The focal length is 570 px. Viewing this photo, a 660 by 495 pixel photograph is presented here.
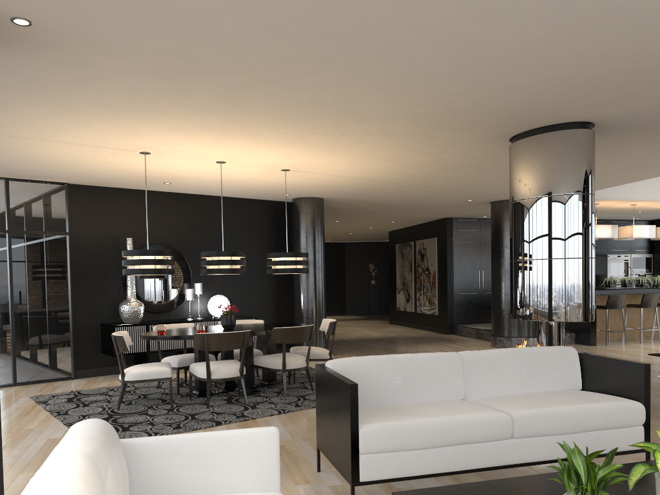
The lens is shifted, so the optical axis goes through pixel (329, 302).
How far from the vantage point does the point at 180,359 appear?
6.68 m

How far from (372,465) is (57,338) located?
6.17 metres

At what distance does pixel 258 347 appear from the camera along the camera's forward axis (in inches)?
386

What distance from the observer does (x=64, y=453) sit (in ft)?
5.22

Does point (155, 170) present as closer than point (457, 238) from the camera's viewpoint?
Yes

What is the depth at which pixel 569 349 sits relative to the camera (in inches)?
167

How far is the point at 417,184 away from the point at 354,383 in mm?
5962

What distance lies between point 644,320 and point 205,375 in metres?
9.63

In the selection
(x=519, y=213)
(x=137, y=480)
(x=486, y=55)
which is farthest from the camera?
(x=519, y=213)

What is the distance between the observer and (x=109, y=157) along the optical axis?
635 cm

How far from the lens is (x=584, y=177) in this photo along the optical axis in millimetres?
5239

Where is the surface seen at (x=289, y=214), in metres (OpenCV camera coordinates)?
(-0.73, -1.55, 10.14)

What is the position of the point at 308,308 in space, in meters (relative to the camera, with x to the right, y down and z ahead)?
(-0.37, 0.11, 9.68)

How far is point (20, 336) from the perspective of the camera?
758cm

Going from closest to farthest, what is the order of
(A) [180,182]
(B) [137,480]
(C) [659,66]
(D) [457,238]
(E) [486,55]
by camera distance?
(B) [137,480], (E) [486,55], (C) [659,66], (A) [180,182], (D) [457,238]

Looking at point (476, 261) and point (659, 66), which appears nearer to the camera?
point (659, 66)

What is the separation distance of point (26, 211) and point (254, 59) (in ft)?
17.5

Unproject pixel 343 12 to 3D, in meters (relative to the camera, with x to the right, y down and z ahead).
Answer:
(0.07, -1.53, 3.01)

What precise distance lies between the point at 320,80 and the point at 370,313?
17101mm

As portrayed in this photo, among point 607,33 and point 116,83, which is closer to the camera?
point 607,33

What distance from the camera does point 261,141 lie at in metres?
5.74

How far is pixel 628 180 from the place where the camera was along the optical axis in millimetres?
8558

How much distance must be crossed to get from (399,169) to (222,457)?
5830mm
